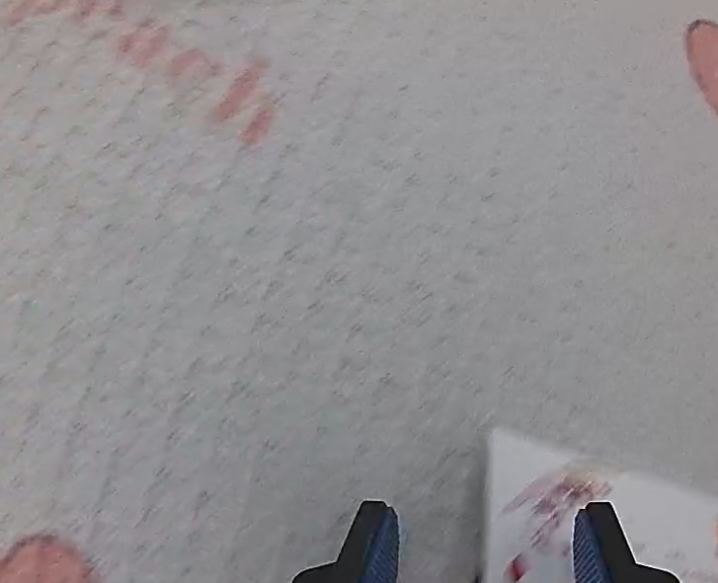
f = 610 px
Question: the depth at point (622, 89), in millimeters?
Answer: 181 millimeters.

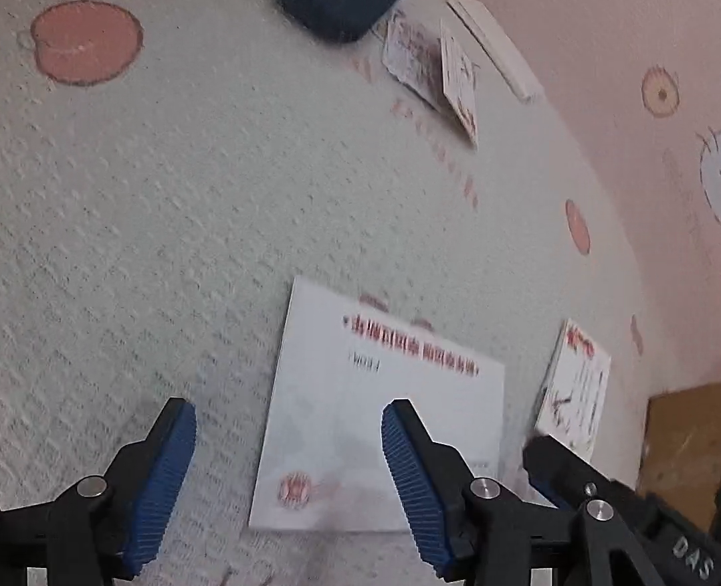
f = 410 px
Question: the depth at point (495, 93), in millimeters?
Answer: 336 millimeters.

